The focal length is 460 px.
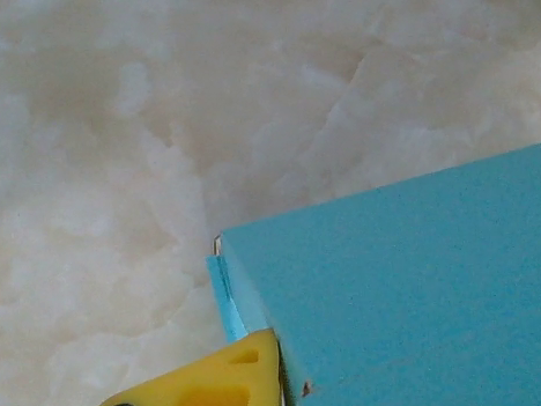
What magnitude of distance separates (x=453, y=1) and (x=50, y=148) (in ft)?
0.731

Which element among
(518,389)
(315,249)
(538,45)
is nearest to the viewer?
(518,389)

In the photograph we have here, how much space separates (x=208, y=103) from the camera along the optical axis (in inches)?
8.34

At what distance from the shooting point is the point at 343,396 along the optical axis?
0.067 m

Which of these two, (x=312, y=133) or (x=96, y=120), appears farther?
(x=312, y=133)

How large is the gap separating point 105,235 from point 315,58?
0.130 m

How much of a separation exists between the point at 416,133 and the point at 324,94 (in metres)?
0.054

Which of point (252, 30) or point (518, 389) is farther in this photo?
point (252, 30)

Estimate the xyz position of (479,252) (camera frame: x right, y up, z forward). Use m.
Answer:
(0.050, -0.012, 0.106)

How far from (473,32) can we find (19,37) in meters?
0.230

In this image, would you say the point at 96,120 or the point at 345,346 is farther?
the point at 96,120

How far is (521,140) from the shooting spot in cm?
25.1

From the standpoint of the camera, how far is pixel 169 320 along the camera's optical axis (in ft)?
0.655

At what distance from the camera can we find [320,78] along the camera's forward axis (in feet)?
0.741

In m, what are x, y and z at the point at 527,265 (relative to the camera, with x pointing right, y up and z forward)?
(0.055, -0.013, 0.095)

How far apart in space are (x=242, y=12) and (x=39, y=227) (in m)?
0.134

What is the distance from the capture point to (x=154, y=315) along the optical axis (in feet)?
0.651

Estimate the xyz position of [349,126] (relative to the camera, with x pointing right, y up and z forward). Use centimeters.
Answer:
(4.0, 3.8, 22.7)

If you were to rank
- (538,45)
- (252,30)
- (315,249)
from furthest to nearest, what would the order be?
(538,45) > (252,30) > (315,249)

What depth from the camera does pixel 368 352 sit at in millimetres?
77

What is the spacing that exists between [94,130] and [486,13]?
0.222m

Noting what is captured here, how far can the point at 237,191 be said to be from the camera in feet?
0.694

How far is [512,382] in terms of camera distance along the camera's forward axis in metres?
0.064
